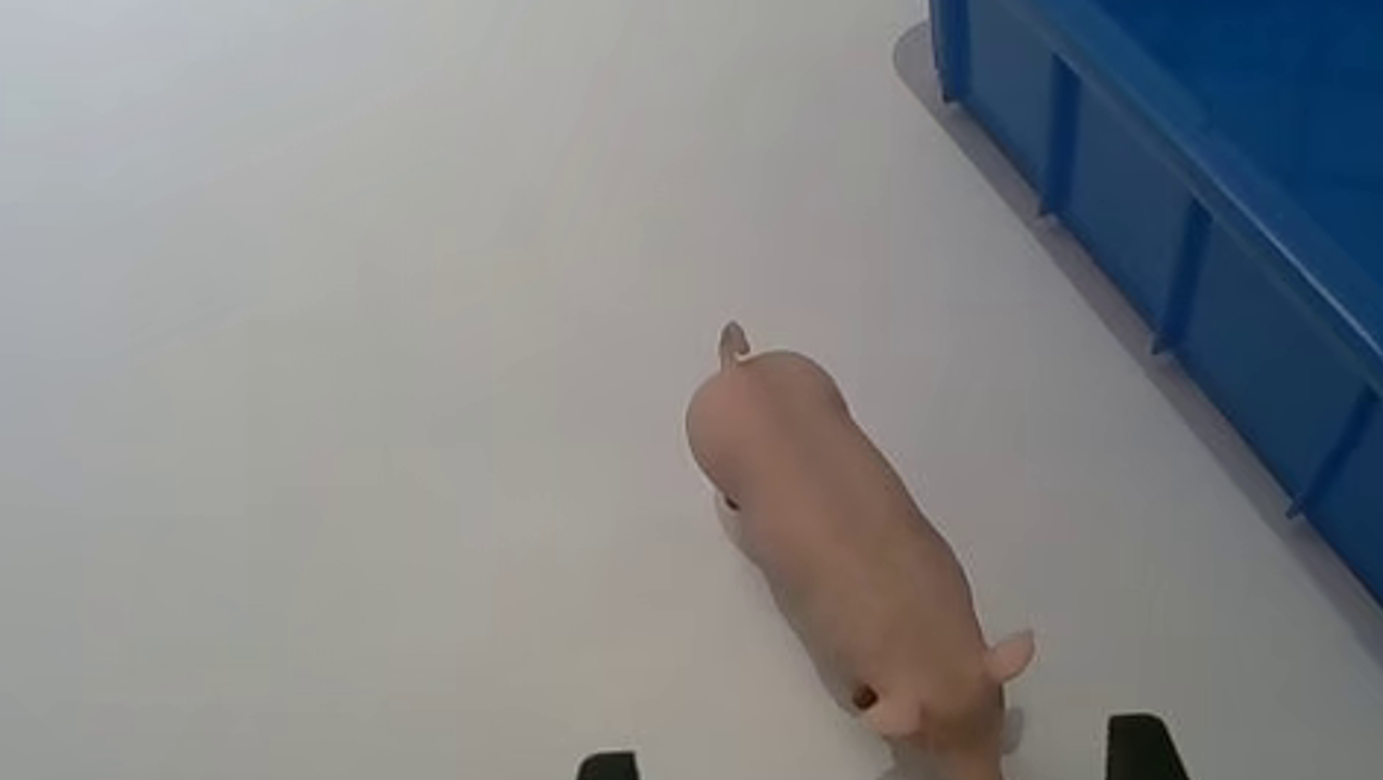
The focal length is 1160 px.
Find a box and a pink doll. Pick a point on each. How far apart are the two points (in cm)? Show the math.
Box: at (1214, 303), depth ≈ 22.5 cm
Pink doll: at (833, 532), depth ≈ 19.7 cm
Offset in the image plane ≈ 8.5 cm
Depth offset = 22.5 - 19.7 = 2.8 cm
Straight-line distance = √(offset in the image plane² + depth offset²) = √(8.5² + 2.8²) = 8.9 cm
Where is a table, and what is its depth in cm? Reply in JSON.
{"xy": [276, 285], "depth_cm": 29.2}
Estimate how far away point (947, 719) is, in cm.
18.4
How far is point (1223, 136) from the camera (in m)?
0.19
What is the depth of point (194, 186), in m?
0.31
